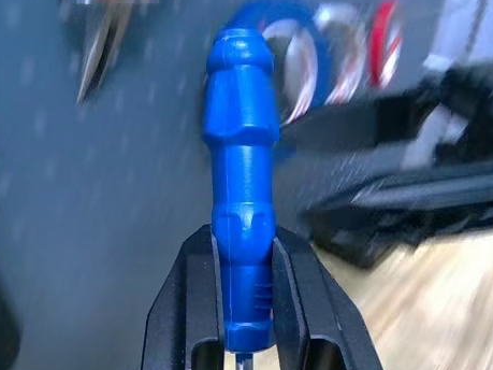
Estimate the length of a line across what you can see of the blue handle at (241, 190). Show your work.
Real size: about 9.5 cm
Opposite edges: (241, 29), (241, 352)
Size in the image = 352 - 29 = 323 px
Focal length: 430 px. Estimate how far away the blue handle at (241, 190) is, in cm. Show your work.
Depth = focal length * real size / size in the image = 430 * 9.5 / 323 = 12.6 cm
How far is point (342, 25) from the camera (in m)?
0.40
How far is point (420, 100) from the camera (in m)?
0.20
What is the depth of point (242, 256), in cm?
11.8
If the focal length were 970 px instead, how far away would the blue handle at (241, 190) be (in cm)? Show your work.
Depth = focal length * real size / size in the image = 970 * 9.5 / 323 = 28.5 cm
